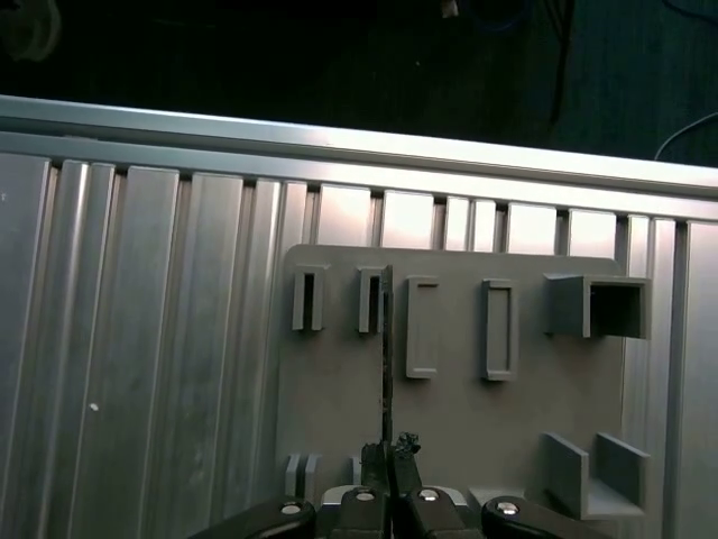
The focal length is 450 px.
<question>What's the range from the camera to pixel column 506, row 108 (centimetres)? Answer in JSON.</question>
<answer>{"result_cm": 111.6}</answer>
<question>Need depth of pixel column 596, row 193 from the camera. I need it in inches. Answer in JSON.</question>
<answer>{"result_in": 11.1}</answer>
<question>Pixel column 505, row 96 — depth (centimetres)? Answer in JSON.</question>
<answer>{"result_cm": 111.8}</answer>
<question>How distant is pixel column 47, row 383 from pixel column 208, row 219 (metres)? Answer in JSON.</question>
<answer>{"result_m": 0.135}</answer>
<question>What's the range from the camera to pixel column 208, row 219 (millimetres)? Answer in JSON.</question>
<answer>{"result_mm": 270}</answer>
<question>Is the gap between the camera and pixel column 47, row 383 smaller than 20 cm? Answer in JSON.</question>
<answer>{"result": false}</answer>
